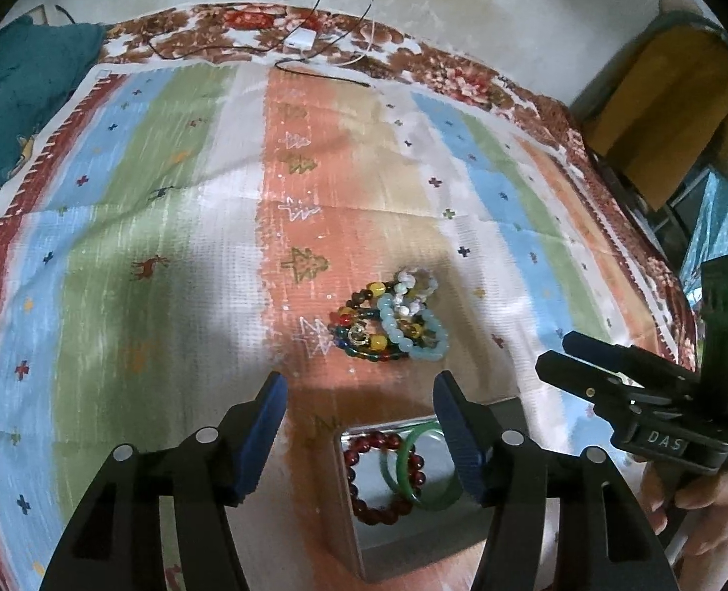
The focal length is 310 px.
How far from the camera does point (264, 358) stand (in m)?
0.212

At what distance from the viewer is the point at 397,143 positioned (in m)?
0.435

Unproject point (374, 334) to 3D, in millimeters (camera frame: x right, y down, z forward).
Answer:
(9, 33, 258)

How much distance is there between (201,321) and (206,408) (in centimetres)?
6.7

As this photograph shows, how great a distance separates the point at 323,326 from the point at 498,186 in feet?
1.323

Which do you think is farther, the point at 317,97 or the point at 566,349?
the point at 317,97

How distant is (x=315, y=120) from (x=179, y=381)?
0.387 m

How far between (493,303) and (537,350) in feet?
0.264

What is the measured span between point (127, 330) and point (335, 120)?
397 millimetres

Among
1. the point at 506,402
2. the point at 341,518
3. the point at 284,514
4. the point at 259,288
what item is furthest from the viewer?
the point at 259,288

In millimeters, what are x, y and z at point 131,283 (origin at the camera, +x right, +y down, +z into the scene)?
(-191, -12, 198)

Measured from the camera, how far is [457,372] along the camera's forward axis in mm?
265

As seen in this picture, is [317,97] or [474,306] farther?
[317,97]

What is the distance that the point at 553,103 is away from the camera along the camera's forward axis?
0.855 meters

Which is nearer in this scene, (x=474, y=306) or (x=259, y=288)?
(x=259, y=288)

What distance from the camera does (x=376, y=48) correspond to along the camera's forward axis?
0.618 m

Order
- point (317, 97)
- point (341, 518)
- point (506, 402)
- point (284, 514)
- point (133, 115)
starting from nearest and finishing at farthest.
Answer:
point (341, 518), point (284, 514), point (506, 402), point (133, 115), point (317, 97)

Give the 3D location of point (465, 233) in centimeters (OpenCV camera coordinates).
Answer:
(12.9, -7.9, 36.7)

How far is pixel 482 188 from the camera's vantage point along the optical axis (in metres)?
0.436

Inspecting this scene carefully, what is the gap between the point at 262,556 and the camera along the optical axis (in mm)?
137

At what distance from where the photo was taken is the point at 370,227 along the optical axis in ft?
1.038

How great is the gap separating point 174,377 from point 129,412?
0.148ft

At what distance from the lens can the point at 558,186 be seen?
64.7 cm
